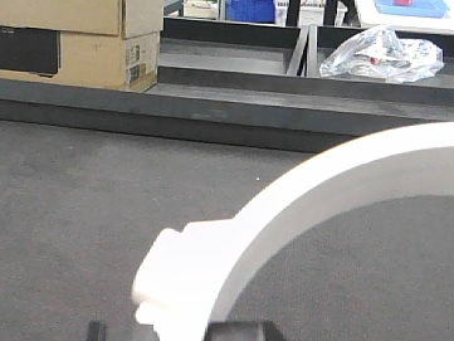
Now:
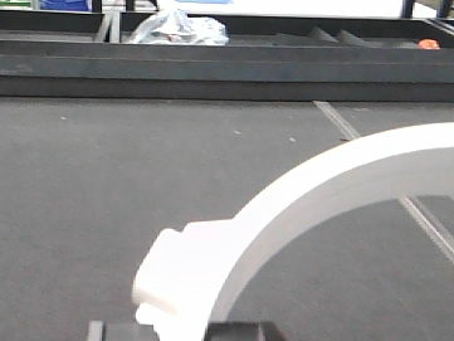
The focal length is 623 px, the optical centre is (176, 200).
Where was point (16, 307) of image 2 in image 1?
out of view
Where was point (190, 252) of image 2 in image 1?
moved
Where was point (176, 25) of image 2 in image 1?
[384, 48]
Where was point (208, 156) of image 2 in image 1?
[440, 258]
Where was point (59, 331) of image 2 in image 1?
out of view
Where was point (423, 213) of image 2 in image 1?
out of view
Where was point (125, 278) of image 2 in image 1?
out of view
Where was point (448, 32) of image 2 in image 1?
out of view
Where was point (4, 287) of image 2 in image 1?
out of view
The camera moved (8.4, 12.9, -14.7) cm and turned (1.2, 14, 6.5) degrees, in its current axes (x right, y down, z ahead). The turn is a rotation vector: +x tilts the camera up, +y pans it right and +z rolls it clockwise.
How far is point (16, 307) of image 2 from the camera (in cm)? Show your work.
Same point in image 1: out of view, so can't triangulate
Estimated depth ~ 60.4 cm
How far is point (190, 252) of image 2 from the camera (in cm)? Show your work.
Same point in image 1: it moved, so can't triangulate
Estimated depth ~ 14.9 cm
